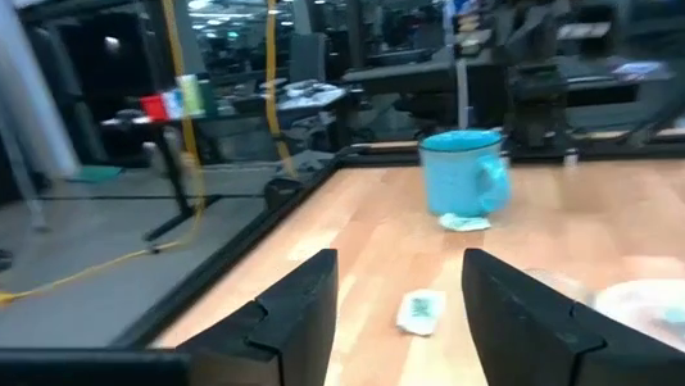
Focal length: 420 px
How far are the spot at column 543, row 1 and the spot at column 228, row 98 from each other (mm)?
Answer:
About 1971 millimetres.
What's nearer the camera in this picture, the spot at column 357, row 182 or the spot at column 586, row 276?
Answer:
The spot at column 586, row 276.
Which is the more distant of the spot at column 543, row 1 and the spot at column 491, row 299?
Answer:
The spot at column 543, row 1.
